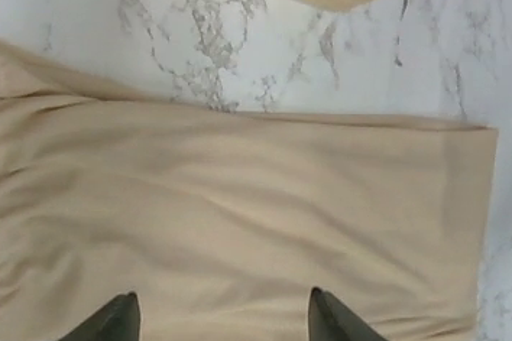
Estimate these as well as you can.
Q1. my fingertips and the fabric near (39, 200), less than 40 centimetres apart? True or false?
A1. True

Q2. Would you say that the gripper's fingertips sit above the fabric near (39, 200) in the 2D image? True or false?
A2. False

